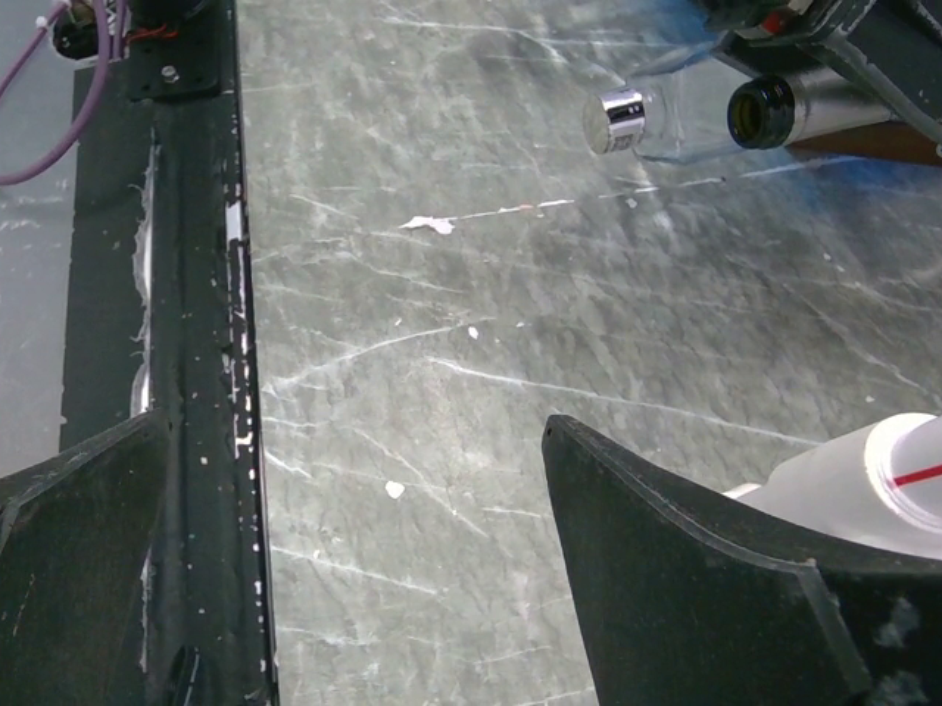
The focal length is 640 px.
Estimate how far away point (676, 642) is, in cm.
8.1
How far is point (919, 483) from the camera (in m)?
0.17
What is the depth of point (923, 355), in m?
0.37
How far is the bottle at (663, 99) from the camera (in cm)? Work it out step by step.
Real size ≈ 5.6 cm
Endpoints: (656, 62), (675, 161)
Size in the image = √((675 − 656)² + (161 − 62)²) = 101 px
Distance = focal length × real size / size in the image = 640 × 5.6 / 101 = 35.5 cm
